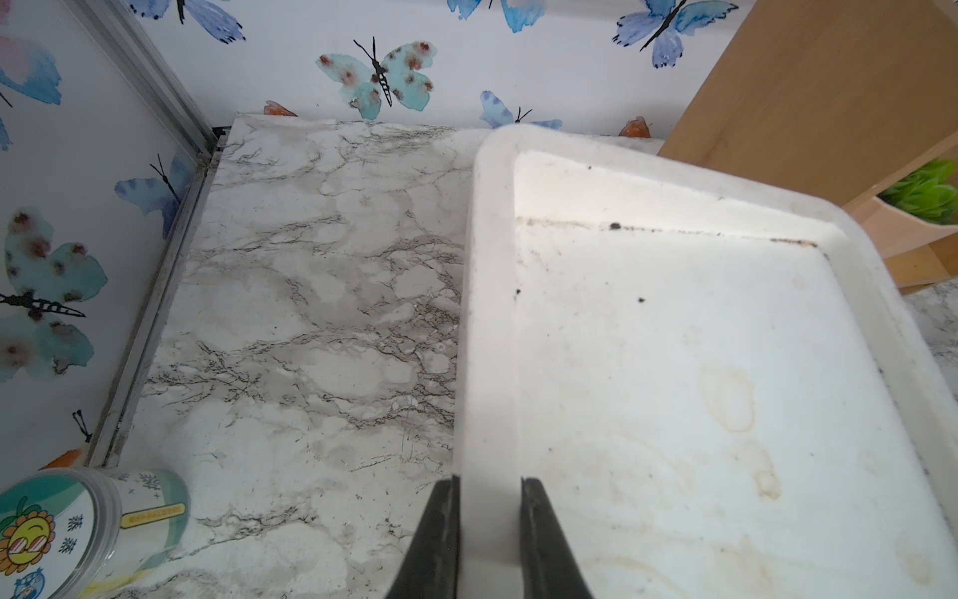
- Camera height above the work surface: 362 millimeters
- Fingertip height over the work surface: 255 millimeters
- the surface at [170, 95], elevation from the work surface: 46 millimeters
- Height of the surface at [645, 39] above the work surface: 126 millimeters
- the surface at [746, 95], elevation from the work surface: 223 millimeters
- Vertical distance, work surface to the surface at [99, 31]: 118 millimeters
